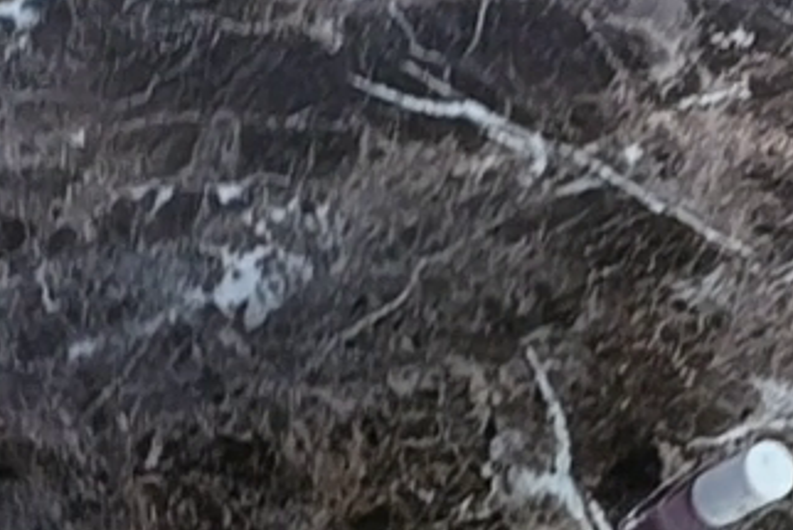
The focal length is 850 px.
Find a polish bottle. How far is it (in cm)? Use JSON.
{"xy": [698, 509], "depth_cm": 22.5}
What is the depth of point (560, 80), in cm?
34.1
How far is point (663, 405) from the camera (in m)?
0.286
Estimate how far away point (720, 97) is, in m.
0.364
